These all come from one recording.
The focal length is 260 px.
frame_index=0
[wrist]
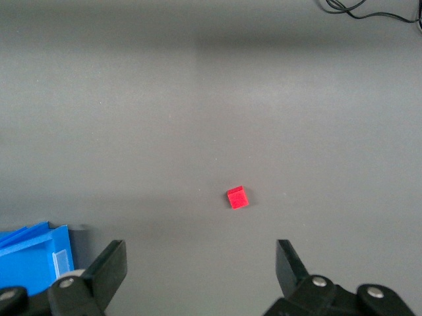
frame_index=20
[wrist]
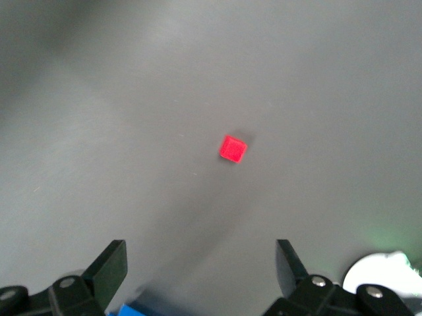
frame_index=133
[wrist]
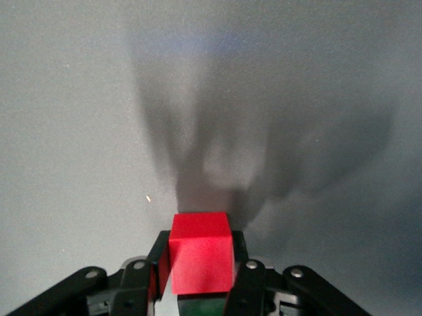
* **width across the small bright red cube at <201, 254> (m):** 0.035
